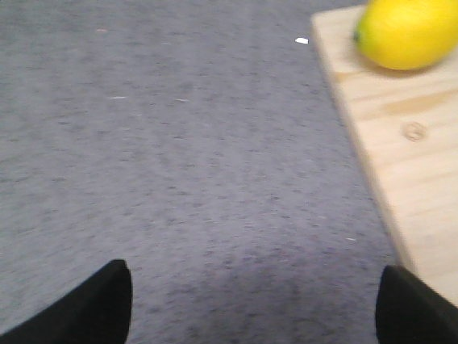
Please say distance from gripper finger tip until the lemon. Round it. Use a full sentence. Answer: The straight-line distance between the gripper tips and the lemon is 22 cm.
